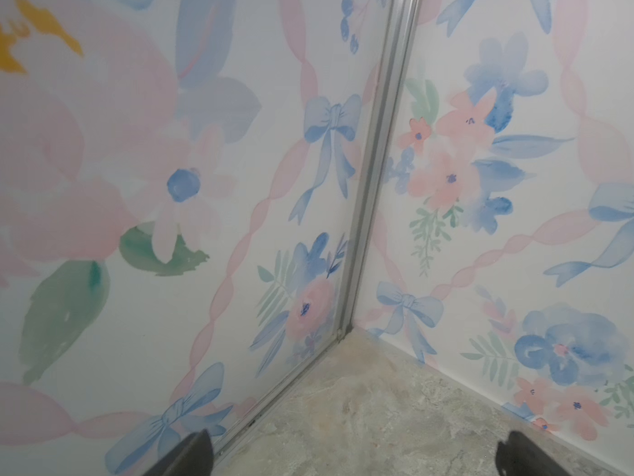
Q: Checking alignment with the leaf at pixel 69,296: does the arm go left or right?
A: Left.
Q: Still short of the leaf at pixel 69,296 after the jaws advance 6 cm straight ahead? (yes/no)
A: Yes.
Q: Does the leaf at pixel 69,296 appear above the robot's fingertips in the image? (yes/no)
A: Yes.
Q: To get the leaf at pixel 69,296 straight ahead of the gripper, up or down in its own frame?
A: Down.
